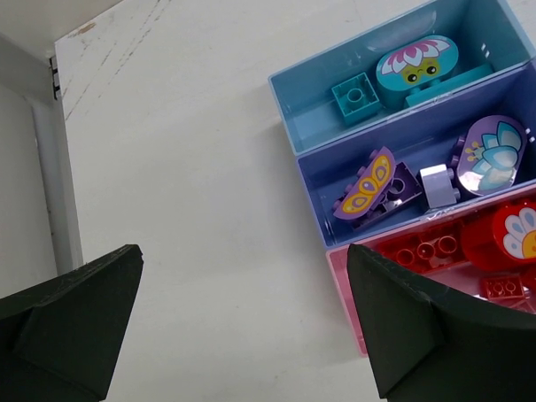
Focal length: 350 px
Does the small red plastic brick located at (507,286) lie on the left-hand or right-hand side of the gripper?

Right.

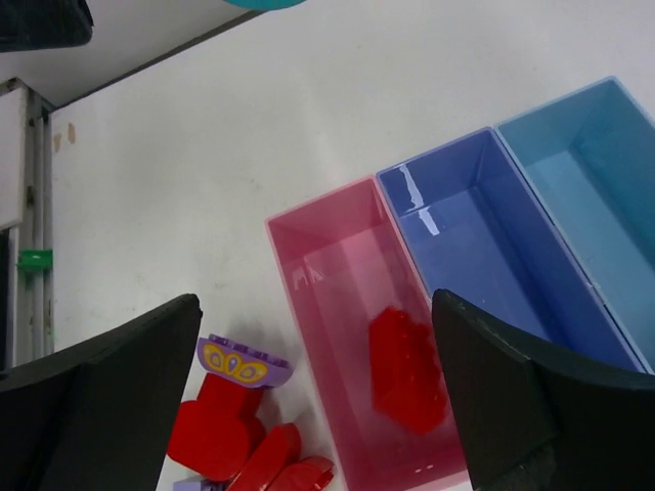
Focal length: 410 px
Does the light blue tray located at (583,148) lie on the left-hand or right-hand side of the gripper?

Right.

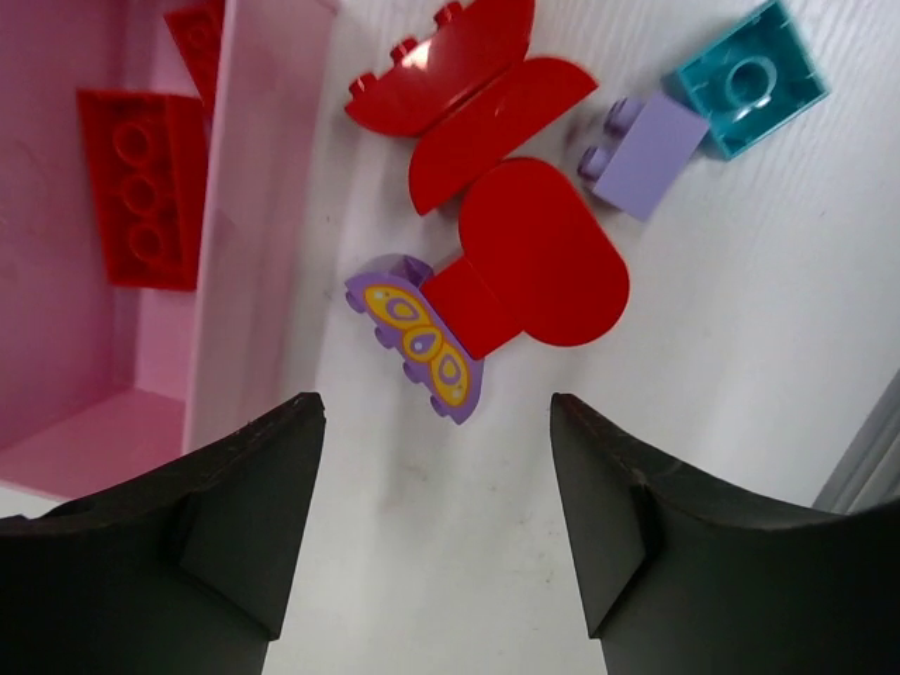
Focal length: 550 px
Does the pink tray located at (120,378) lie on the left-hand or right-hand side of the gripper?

Left.

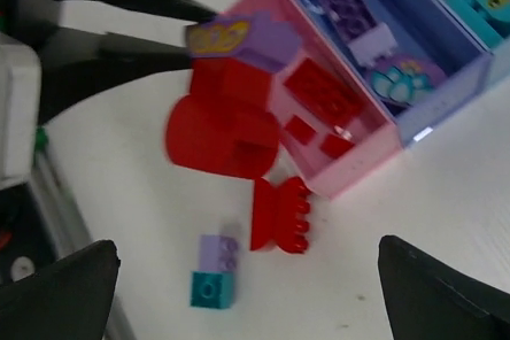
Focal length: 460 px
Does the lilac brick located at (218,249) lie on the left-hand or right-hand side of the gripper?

Left.

